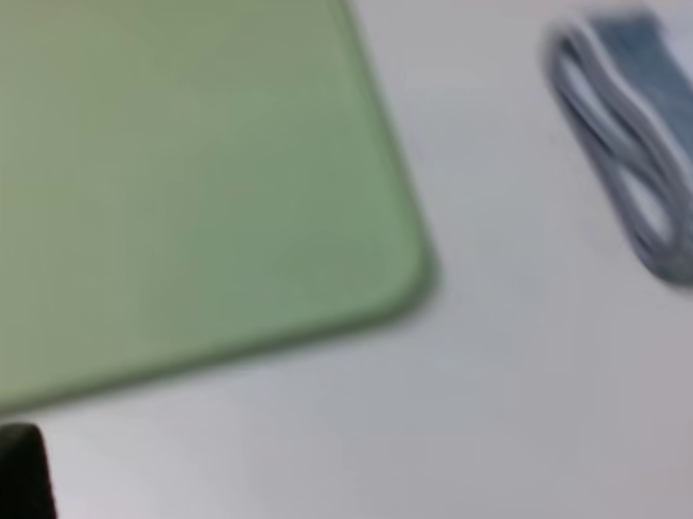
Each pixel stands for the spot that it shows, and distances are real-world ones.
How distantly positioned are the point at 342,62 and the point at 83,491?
256 millimetres

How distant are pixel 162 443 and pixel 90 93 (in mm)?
204

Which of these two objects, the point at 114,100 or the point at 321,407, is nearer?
the point at 321,407

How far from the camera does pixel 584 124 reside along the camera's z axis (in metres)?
0.448

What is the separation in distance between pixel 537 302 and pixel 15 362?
230mm

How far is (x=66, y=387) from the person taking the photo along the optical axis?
37.9 centimetres

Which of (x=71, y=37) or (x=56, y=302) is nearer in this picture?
(x=56, y=302)

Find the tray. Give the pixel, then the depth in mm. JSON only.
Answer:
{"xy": [124, 150], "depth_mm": 454}

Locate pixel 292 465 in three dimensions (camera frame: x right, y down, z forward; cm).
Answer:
(-2.2, 8.3, 36.3)

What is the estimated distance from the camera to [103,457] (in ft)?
1.203

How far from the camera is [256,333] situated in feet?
1.292

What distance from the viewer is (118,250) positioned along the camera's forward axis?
421 mm

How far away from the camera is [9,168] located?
0.450 meters

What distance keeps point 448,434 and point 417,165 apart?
0.142 meters

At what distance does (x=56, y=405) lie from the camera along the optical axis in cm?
38.0

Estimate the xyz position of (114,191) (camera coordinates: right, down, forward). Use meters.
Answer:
(-0.114, -0.033, 0.440)

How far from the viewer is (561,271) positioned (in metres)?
0.411

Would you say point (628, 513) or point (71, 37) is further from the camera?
point (71, 37)
